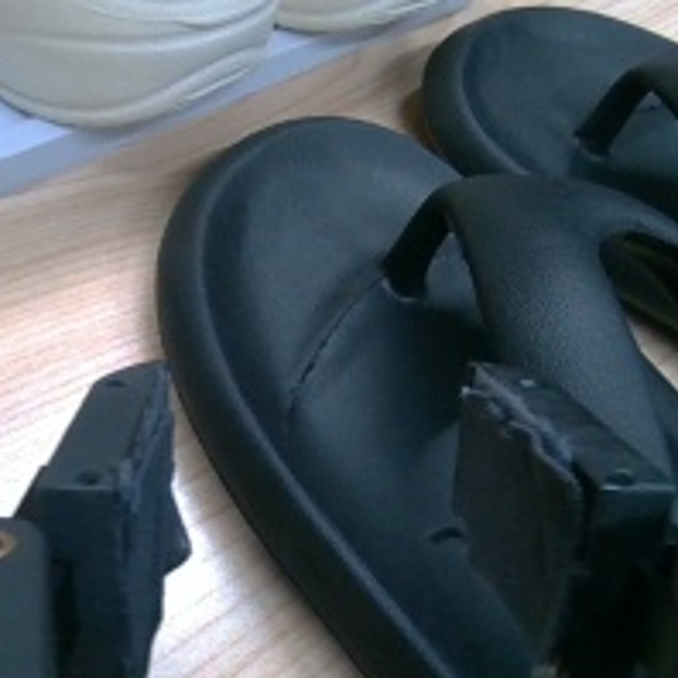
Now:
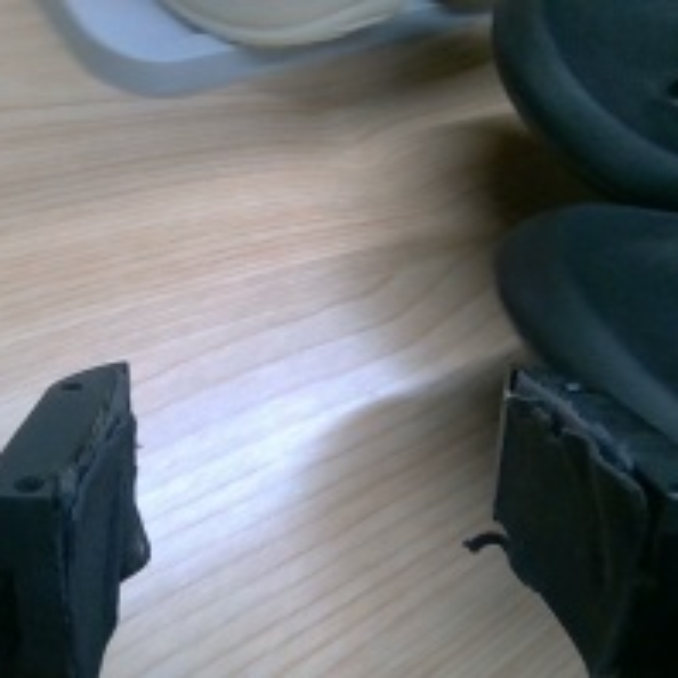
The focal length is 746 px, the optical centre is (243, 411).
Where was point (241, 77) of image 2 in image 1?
[86, 158]
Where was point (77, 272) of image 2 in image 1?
out of view
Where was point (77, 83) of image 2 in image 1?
out of view
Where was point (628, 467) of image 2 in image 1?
on the gripper
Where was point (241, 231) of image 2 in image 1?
[92, 351]
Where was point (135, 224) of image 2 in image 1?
out of view
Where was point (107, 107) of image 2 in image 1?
out of view
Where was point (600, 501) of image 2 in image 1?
on the gripper
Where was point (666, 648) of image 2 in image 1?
on the gripper
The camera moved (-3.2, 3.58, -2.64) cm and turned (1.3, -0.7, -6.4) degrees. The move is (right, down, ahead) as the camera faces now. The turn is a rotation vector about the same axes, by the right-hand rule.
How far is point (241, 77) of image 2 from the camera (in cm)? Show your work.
In image 1: (86, 158)
Lens distortion: small
Corrected for the turn = (86, 158) rotated by (-1.3, 0.7, 6.4) degrees = (125, 162)
Shift in x = 125 - 241 = -116 px
Pixels from centre = 125 - 243 = -118 px
Depth = (focal length * move right - pixels from centre * move ahead) / shift = (746 * (-3.2) - (-118) * (-2.64)) / (-116) = (-2387.2 - 311.52) / (-116) = -2698.72 / (-116) = 23.3 cm
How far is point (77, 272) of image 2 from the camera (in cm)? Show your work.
In image 1: out of view, so can't triangulate
Estimated depth: about 18.6 cm
